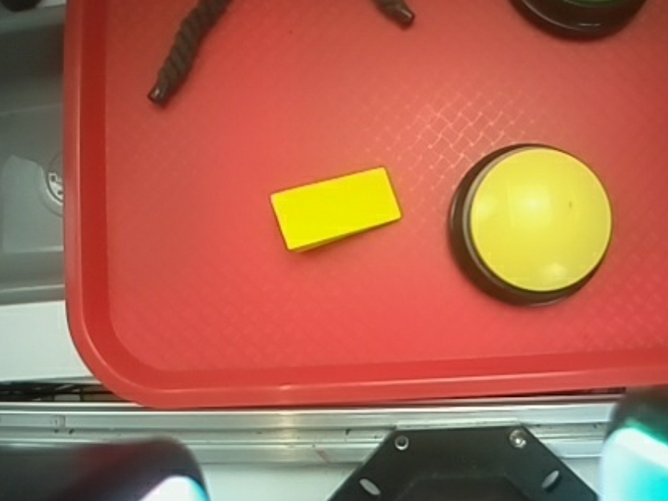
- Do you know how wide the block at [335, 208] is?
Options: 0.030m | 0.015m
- 0.030m
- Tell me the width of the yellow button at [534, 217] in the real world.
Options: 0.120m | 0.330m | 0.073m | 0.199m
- 0.073m
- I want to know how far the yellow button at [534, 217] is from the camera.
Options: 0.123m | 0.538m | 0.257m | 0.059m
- 0.257m
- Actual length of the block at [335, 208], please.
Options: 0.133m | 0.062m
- 0.062m
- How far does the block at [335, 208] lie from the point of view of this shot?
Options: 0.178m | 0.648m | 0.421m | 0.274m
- 0.274m
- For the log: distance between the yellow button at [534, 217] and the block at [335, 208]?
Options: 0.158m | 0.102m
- 0.102m
